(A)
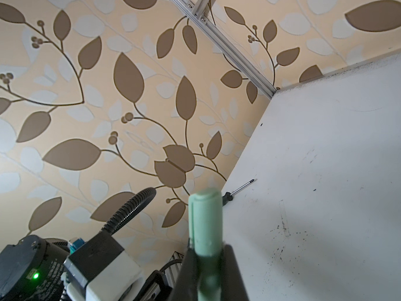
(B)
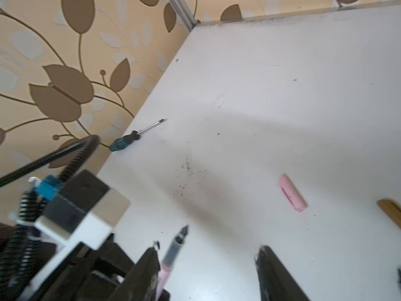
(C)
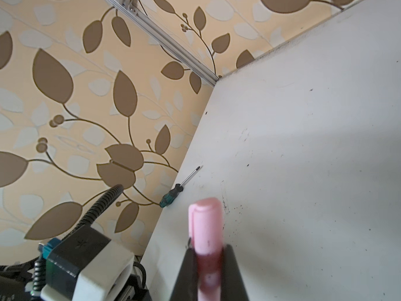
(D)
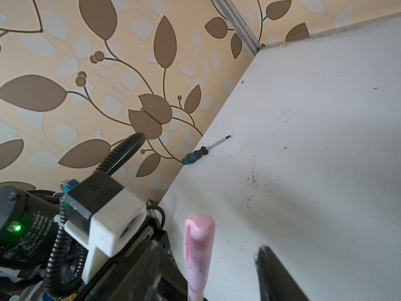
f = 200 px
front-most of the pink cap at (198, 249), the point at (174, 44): pink cap at (198, 249)
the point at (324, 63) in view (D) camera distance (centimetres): 47.7
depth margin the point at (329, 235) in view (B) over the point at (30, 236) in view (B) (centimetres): 10.8
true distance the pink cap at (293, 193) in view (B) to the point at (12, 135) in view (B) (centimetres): 69.8
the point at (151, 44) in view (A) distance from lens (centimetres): 70.0
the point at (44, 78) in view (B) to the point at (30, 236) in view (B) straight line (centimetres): 55.3
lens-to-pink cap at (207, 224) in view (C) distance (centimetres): 8.3
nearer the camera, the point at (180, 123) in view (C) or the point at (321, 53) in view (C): point at (321, 53) in view (C)
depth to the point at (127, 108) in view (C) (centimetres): 72.2
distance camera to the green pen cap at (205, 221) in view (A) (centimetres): 8.3
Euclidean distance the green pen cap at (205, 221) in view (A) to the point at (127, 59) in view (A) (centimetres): 72.1
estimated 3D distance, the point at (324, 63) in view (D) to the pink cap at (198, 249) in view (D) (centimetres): 54.9
